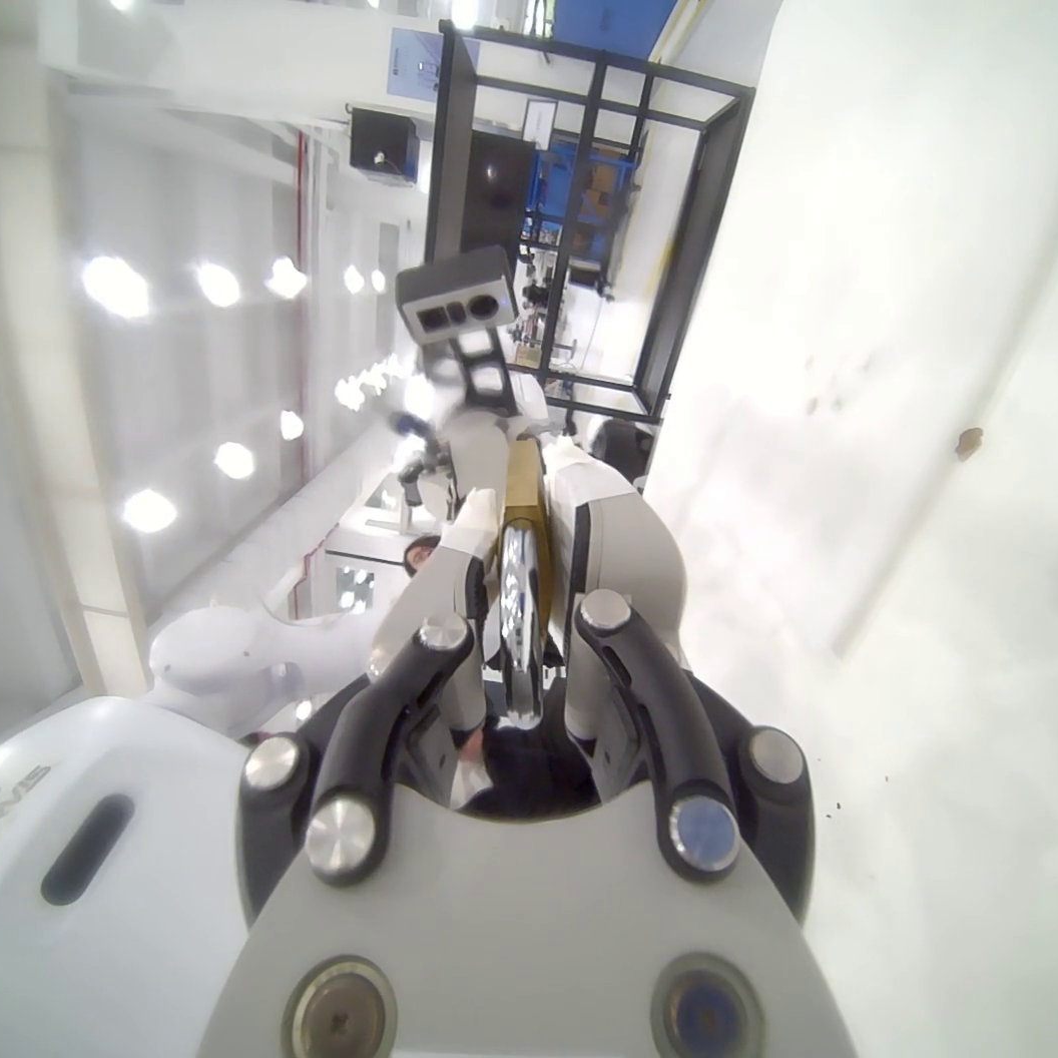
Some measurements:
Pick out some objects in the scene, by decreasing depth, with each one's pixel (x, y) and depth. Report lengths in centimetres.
- black box: [386, 144]; 349.6 cm
- black metal frame: [445, 184]; 105.4 cm
- small brown crumb: [970, 441]; 19.1 cm

